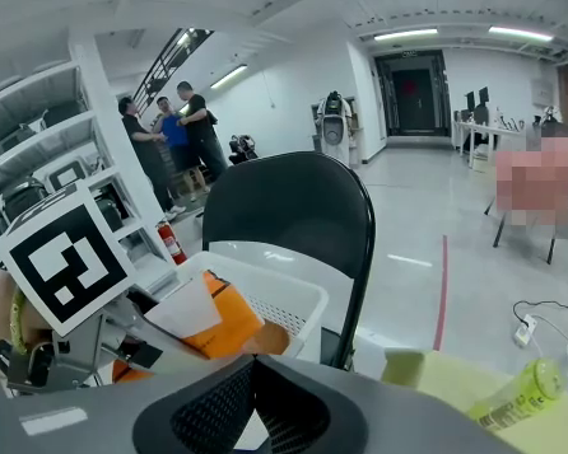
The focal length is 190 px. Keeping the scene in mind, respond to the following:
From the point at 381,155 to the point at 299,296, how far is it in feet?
15.743

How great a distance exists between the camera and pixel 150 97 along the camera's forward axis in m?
4.463

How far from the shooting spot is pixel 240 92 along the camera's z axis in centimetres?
442.8

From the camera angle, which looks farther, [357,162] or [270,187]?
[357,162]

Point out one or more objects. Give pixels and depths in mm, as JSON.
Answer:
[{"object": "basket", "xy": [282, 284], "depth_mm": 313}]

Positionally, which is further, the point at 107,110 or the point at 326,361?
the point at 107,110

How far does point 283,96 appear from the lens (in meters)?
3.940

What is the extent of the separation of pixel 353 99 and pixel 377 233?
118.59 inches

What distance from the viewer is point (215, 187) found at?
0.481 m

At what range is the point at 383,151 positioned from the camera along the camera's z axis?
4607 mm

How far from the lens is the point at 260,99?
4.263 meters

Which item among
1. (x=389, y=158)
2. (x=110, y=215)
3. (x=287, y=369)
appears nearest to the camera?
(x=287, y=369)

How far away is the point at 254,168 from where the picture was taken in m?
0.413

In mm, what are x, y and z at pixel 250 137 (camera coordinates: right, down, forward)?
(-833, -2365, 4906)

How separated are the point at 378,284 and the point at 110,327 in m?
1.183

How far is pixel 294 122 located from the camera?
4.092m

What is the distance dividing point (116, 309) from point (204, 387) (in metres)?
0.088

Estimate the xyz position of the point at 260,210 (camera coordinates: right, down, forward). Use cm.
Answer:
(-4.9, -3.6, 41.0)
